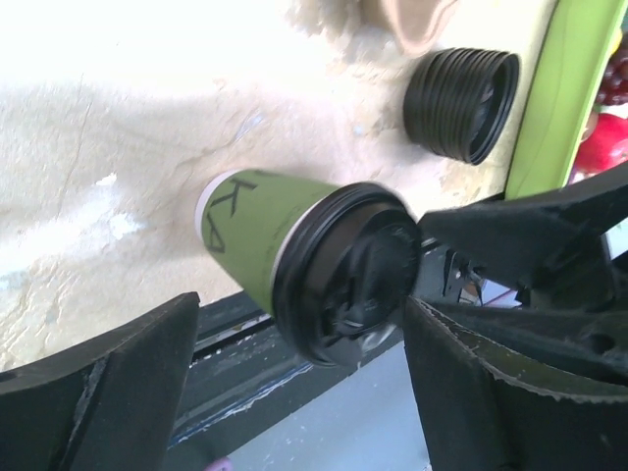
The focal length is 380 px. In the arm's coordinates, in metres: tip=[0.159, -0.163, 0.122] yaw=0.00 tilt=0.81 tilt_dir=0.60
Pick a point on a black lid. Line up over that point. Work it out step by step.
Black lid: pixel (347, 270)
Where the gripper would land: (270, 282)
Error right in the image ≈ 0.025 m
Error up in the image ≈ 0.006 m
Image right, in the arm's axes = (cos(yaw), sin(yaw)) = (cos(0.00), sin(0.00)) = (1.000, 0.000)
Image up, in the arm's axes = (-sin(yaw), cos(yaw)) = (0.000, 1.000)
Move = error right × image right + error up × image up = 0.025 × (1.000, 0.000) + 0.006 × (0.000, 1.000) = (0.025, 0.006) m
New position = tip + move = (0.159, -0.163) + (0.025, 0.006) = (0.184, -0.157) m
Distance to move = √(0.025² + 0.006²) = 0.026 m
Already lined up (within 0.02 m)? 0.026 ≥ 0.02, so no
